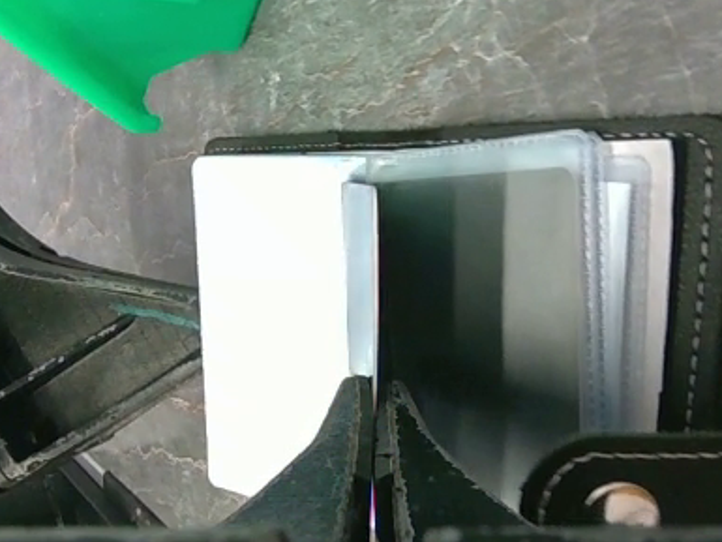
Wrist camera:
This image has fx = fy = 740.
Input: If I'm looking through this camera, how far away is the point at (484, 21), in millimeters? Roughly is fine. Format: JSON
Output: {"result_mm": 147}
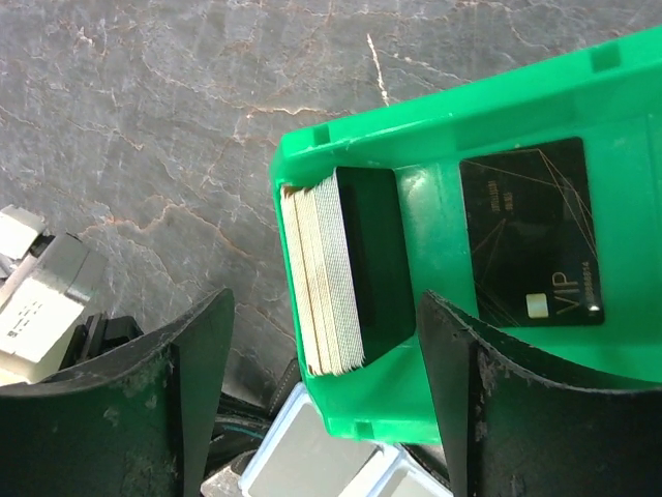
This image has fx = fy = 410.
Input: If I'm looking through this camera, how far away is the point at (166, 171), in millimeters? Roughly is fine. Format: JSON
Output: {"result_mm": 293}
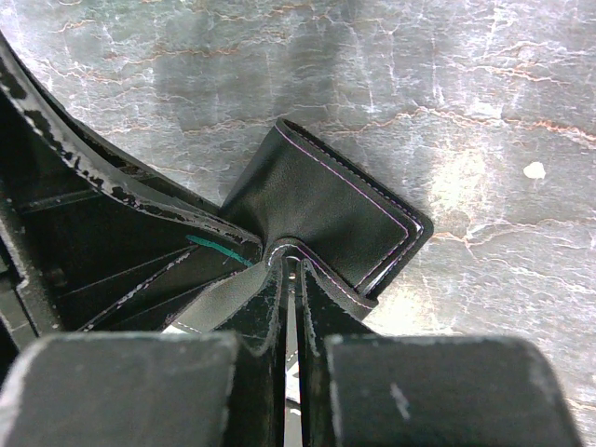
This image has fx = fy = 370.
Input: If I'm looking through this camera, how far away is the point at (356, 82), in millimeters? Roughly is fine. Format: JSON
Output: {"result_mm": 145}
